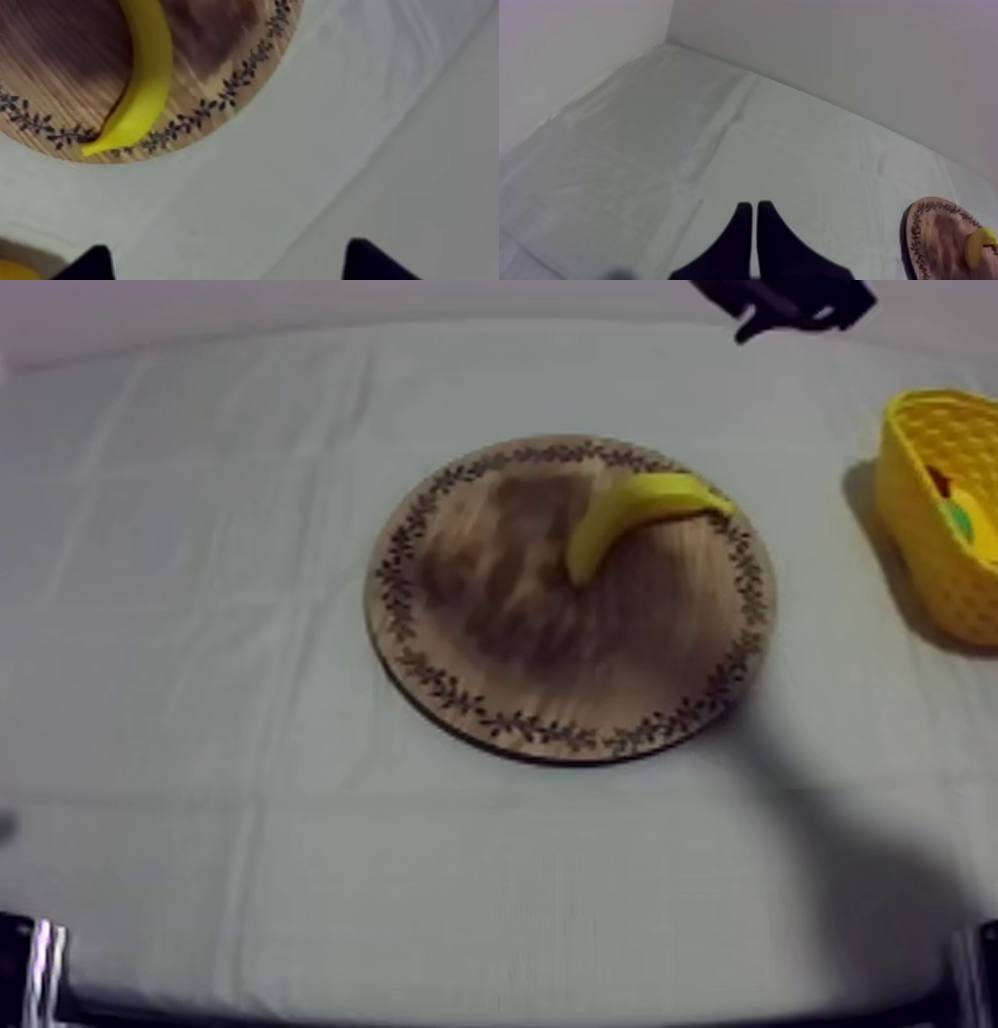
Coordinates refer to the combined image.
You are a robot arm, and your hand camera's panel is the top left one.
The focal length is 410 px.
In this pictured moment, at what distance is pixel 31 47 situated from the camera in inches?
10.75

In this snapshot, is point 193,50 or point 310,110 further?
point 310,110

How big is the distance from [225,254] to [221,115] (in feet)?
0.61

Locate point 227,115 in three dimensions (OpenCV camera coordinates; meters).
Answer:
(-0.020, -0.022, 0.371)

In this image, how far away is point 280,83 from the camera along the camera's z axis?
0.39m

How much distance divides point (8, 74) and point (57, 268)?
0.703 ft

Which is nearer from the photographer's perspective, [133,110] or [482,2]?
[133,110]

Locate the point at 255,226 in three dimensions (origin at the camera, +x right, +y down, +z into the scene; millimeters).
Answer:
(7, 100, 470)

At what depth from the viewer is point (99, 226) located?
1.241 ft

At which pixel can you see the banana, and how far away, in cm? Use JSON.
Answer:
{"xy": [139, 65], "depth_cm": 29.7}

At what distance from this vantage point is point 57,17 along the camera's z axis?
27.4 centimetres

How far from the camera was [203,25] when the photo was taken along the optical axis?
33.2 centimetres

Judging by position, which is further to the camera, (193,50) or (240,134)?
(240,134)

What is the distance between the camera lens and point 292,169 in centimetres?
45.3

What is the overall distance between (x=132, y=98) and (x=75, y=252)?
18.6cm

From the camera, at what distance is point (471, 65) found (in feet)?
1.59

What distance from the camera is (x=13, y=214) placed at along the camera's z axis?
328mm
